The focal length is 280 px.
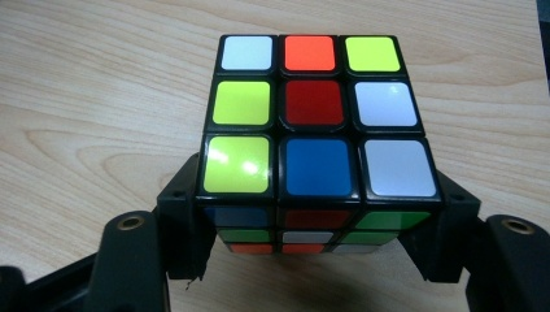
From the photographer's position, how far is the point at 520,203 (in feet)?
0.394

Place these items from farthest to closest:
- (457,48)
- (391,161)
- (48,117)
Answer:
(457,48) → (48,117) → (391,161)

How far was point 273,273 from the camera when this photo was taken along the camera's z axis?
108 mm

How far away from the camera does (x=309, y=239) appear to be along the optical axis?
79 millimetres

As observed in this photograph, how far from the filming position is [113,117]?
0.467ft

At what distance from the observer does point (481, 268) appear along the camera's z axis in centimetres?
6.2

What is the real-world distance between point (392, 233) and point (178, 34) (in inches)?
6.42

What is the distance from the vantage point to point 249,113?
0.216 feet

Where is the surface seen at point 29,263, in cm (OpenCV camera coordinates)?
(-9.6, 4.2, 11.0)

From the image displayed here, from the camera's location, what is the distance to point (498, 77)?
0.153 m

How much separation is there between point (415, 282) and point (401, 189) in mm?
69

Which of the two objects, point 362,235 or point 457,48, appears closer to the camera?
point 362,235

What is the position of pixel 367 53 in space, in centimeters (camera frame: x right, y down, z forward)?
(2.4, -2.7, 7.4)

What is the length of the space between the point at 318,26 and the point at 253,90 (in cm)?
12.7

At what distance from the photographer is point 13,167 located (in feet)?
0.425

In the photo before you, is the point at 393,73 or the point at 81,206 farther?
the point at 81,206

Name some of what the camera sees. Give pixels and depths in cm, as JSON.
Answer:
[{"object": "table", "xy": [97, 98], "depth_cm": 14.8}, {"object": "cube", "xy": [310, 122], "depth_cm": 6.4}]

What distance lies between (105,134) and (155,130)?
0.079 ft
